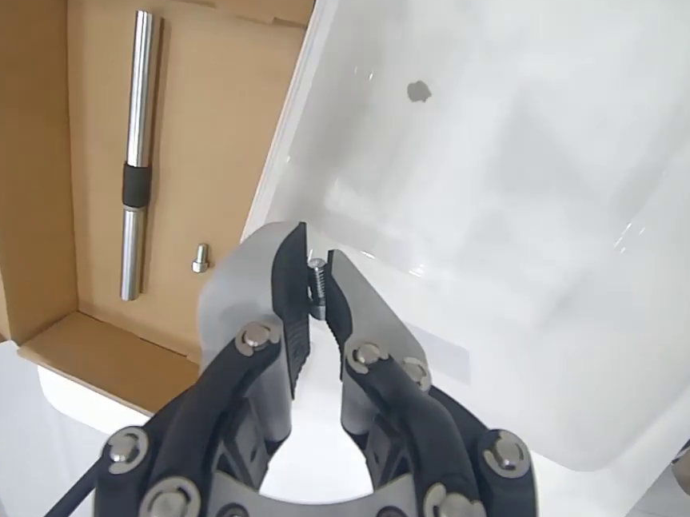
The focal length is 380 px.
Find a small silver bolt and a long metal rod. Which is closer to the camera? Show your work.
Small silver bolt: at (319, 292), depth ≈ 12.7 cm
Long metal rod: at (137, 153), depth ≈ 27.6 cm
Comparison: 12.7 < 27.6
Answer: small silver bolt
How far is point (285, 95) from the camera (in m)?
0.240
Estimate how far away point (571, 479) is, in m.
0.264
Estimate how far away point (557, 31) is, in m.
0.185
